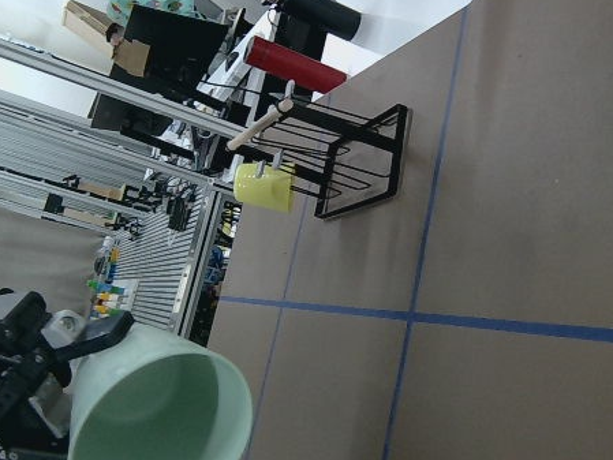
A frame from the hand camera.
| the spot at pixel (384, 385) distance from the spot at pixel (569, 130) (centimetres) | 34.8 |
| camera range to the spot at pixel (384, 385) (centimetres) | 72.6 |
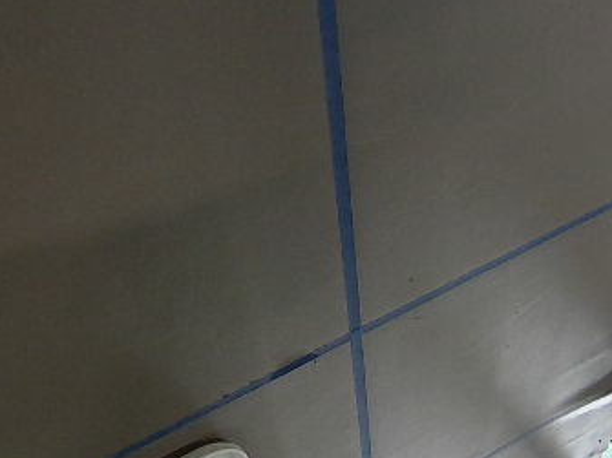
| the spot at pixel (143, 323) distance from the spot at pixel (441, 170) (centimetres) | 22.1 |
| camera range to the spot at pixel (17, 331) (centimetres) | 48.8 |
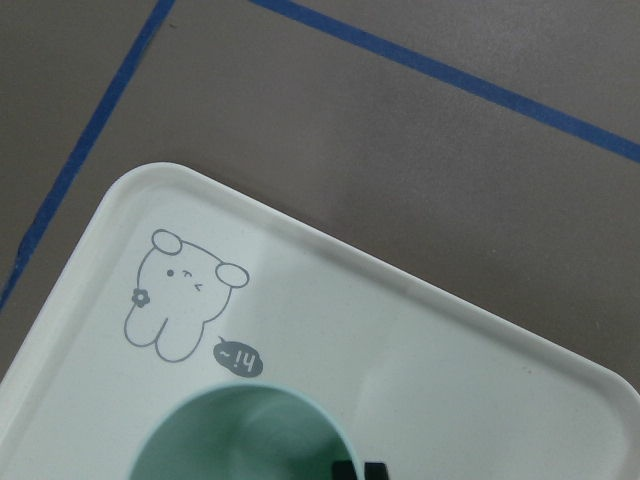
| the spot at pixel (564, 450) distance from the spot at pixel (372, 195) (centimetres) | 16.5 |
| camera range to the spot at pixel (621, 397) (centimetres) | 23.5 |
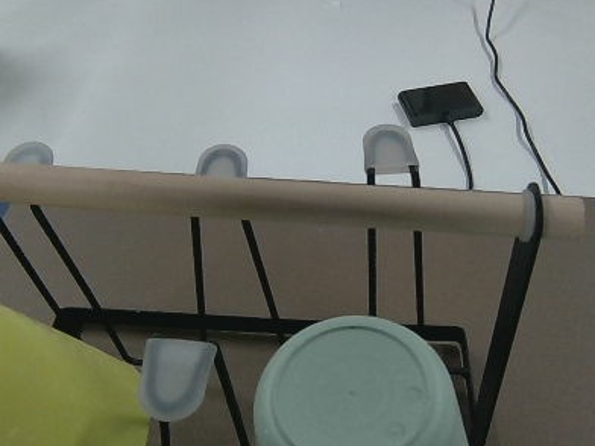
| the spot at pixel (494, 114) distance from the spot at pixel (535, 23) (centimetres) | 18.2 |
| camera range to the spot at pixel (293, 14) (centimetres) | 83.0 |
